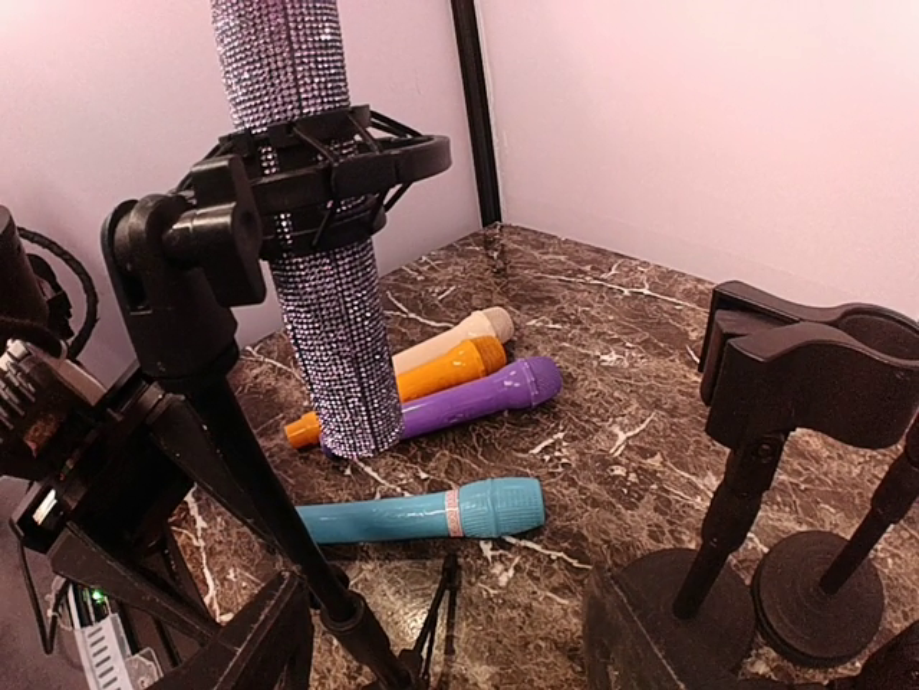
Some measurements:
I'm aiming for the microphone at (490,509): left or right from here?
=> right
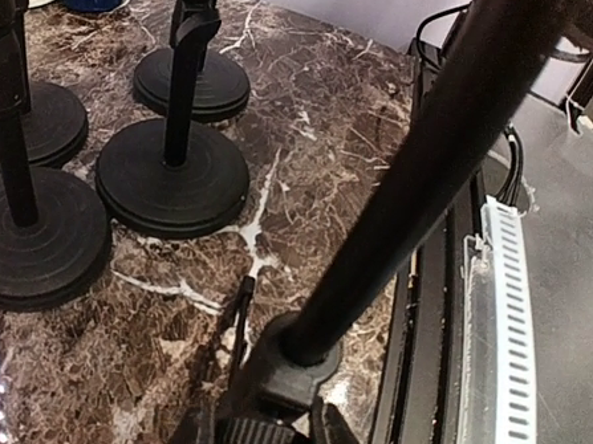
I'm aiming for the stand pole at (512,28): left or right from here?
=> right
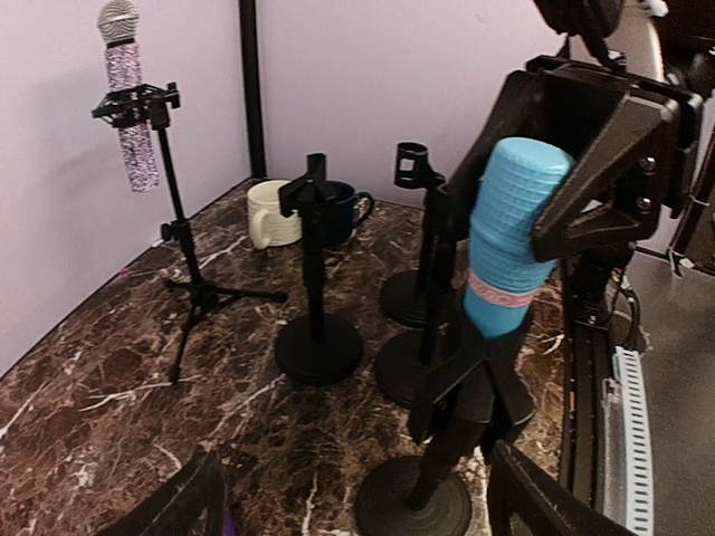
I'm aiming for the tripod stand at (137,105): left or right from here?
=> left
